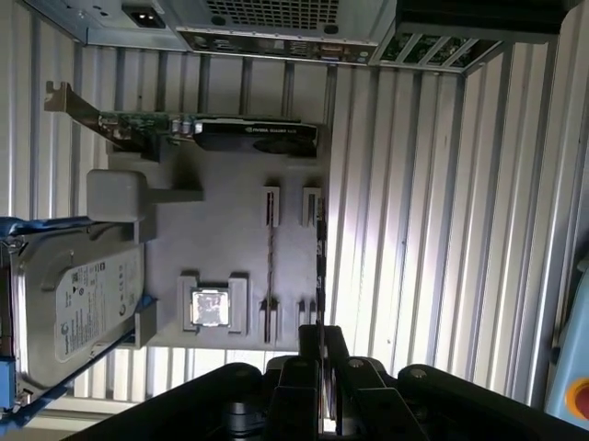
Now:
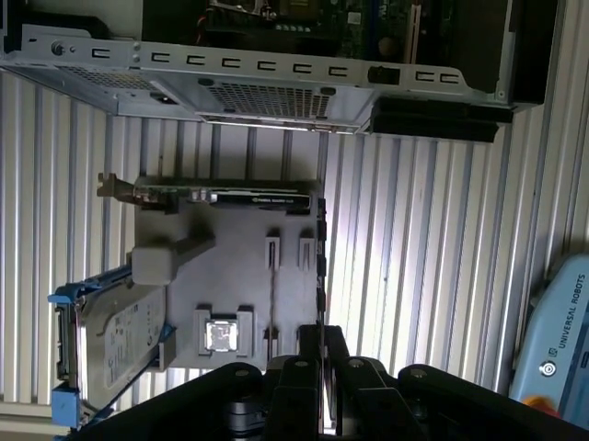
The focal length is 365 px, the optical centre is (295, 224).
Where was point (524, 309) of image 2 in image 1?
[566, 276]
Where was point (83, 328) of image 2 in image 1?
[21, 278]
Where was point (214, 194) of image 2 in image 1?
[199, 123]
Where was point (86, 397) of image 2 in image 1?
[26, 369]
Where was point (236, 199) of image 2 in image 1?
[225, 131]
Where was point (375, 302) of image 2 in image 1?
[391, 269]
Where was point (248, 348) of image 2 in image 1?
[241, 323]
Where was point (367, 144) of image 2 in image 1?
[383, 81]
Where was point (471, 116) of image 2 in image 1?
out of view
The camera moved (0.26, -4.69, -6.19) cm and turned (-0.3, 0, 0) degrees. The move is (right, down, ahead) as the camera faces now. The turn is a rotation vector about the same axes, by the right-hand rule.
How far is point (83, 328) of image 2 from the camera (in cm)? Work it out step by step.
Match in image 1: (21, 278)
Lens distortion: small
With the camera's turn undone = (21, 278) rotated by (0.3, 0, 0) degrees = (21, 276)
Shift in x = 21 - 83 = -62 px
Pixels from centre = 21 - 295 = -274 px
Depth = (focal length · move right - pixels from centre · move ahead) / shift = (365 · 0.26 - (-274) · (-6.19)) / (-62) = (94.9 - 1696.06) / (-62) = -1601.16 / (-62) = 25.8 cm
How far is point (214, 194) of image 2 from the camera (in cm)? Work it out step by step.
Match in image 1: (199, 123)
Lens distortion: small
With the camera's turn undone = (199, 123) rotated by (0.3, 0, 0) degrees = (199, 121)
Shift in y = 121 - 194 = -73 px
Pixels from centre = 121 - 224 = -103 px
Depth = (focal length · move down - pixels from centre · move ahead) / shift = (365 · (-4.69) - (-103) · (-6.19)) / (-73) = (-1711.85 - 637.57) / (-73) = -2349.42 / (-73) = 32.2 cm
